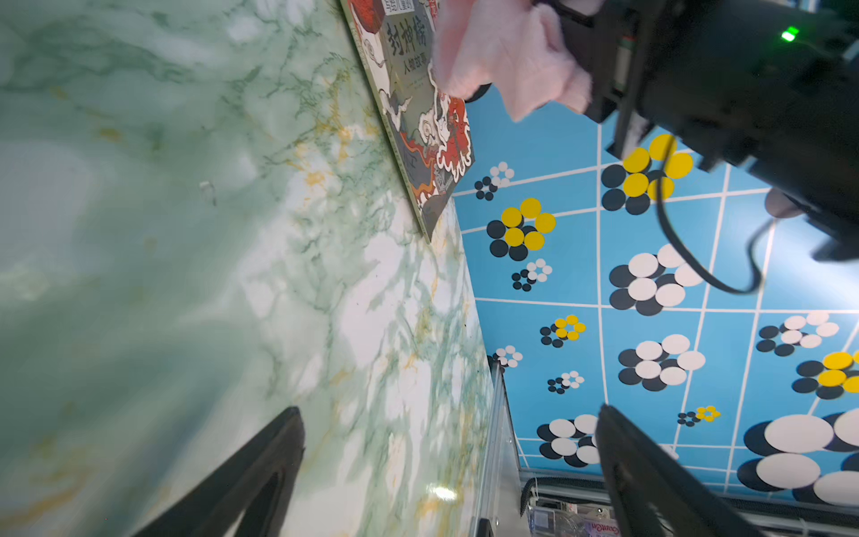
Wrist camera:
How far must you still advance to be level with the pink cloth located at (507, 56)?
about 5.4 in
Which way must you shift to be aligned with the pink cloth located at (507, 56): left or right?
right
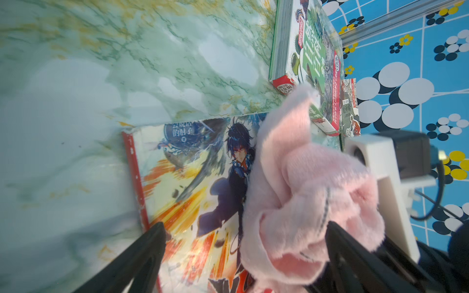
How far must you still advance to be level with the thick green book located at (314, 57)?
about 9.9 in
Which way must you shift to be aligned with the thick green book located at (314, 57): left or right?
right
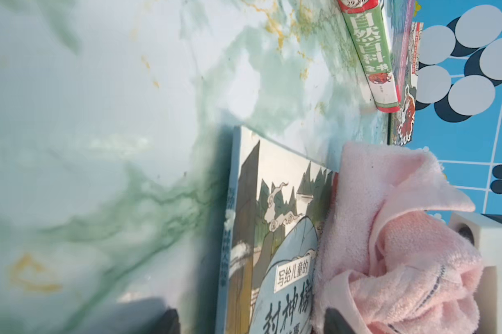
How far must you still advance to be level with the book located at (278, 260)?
about 2.0 in
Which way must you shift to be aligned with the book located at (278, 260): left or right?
right
